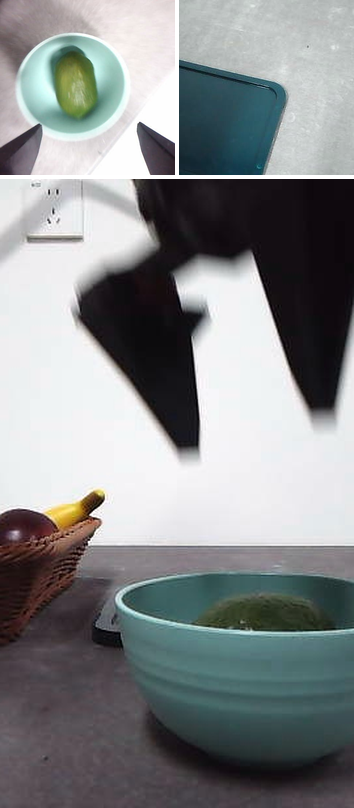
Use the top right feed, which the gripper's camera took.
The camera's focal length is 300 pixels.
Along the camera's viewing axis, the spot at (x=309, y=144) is 37.9 centimeters out.
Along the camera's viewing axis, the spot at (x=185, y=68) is 44.4 centimeters out.
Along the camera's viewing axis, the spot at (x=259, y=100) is 41.1 centimeters out.
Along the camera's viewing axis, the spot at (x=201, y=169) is 35.9 centimeters out.
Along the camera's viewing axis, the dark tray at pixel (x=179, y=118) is 39.9 centimeters out.
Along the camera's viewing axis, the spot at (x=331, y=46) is 46.7 centimeters out.
